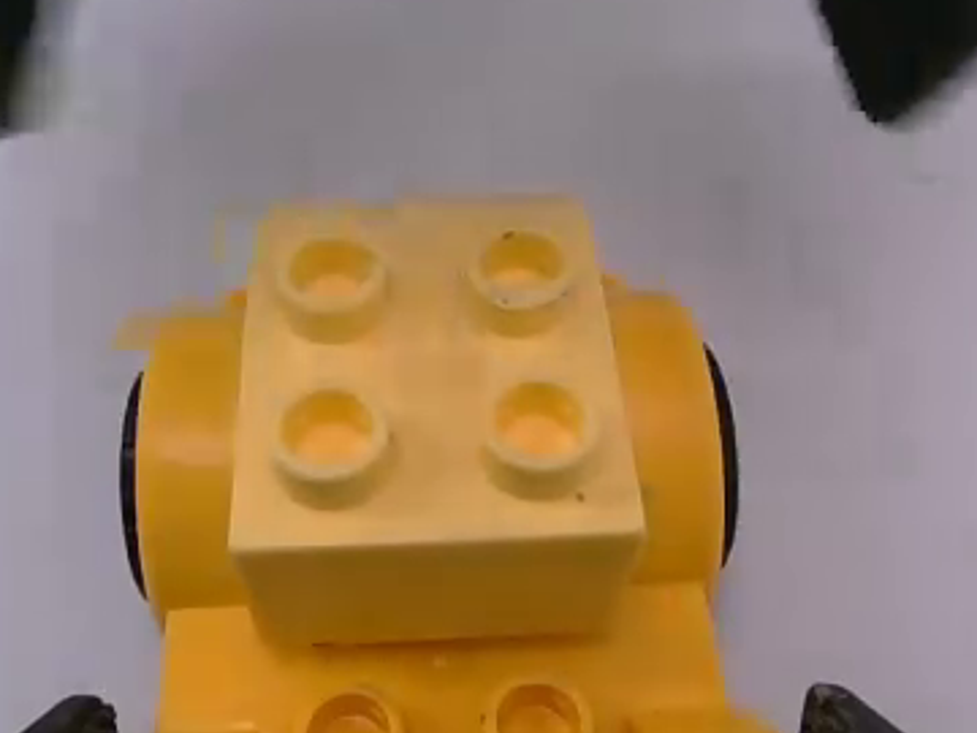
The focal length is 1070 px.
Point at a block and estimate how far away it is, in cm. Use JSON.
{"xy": [432, 460], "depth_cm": 8.9}
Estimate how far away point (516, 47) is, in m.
0.191
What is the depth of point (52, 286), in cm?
15.7
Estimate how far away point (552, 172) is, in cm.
17.0
